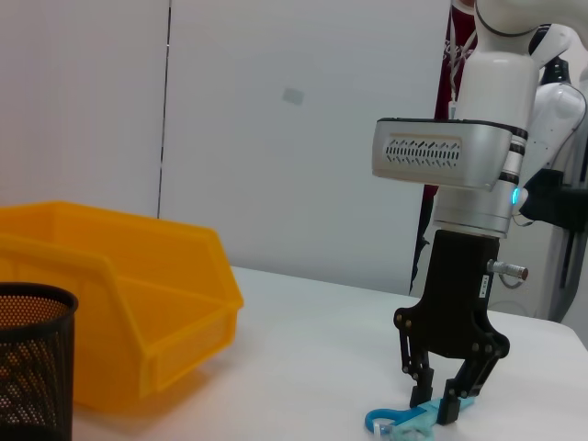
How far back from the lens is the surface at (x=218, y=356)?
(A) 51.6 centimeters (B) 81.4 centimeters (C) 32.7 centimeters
A
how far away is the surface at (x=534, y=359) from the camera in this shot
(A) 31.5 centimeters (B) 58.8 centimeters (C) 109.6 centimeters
B
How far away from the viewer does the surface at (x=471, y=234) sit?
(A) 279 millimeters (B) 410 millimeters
B
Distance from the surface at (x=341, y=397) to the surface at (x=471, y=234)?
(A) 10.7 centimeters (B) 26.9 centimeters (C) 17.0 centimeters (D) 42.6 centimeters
C
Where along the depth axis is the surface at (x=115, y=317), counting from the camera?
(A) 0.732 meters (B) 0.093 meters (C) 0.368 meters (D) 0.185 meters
C
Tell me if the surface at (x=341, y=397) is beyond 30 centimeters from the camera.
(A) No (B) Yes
B
